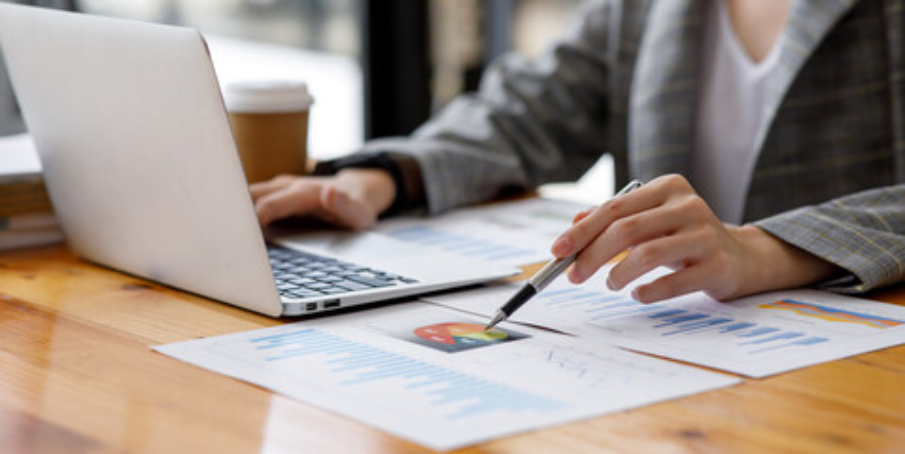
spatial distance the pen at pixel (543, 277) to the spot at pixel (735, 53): 2.0 feet
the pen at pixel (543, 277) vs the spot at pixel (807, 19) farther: The spot at pixel (807, 19)
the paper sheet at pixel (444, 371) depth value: 3.7 feet
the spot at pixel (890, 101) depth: 5.5 feet
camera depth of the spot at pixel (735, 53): 5.8 feet
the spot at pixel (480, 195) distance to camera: 5.4 feet
